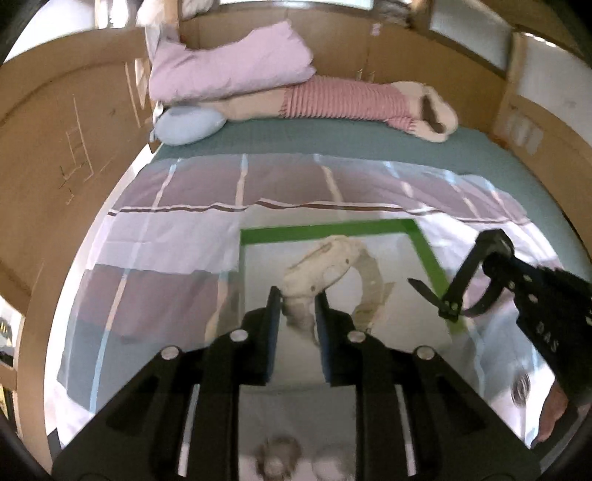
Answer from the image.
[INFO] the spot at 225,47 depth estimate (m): 0.572
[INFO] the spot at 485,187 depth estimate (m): 0.539
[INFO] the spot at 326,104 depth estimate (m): 0.733
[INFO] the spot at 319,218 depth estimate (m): 0.421
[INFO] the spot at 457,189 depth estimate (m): 0.527
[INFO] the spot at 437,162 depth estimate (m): 0.627
